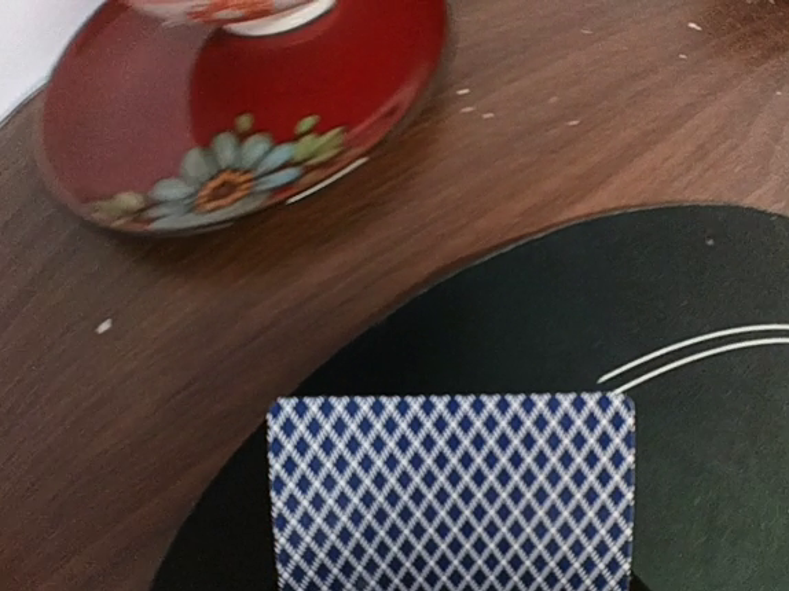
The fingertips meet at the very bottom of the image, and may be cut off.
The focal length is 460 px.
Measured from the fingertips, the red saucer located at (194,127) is 15.7 cm away.
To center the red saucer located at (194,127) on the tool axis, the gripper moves 8.9 cm left and 10.0 cm up.
